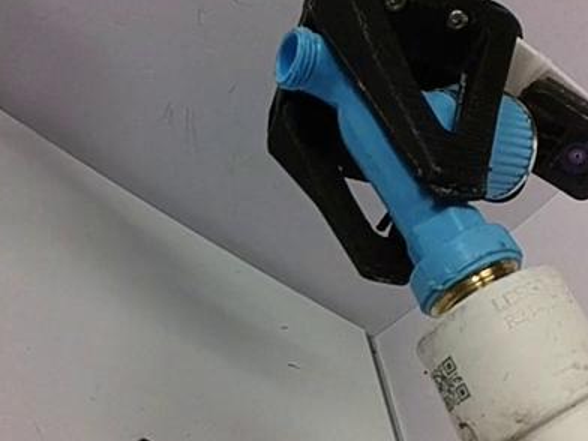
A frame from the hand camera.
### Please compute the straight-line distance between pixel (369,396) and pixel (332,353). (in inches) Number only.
3.4

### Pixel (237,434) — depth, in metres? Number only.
0.491

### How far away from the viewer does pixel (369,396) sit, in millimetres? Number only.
718

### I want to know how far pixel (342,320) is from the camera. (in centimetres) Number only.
82.3

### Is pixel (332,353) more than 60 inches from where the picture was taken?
no

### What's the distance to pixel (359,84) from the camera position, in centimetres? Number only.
13.3

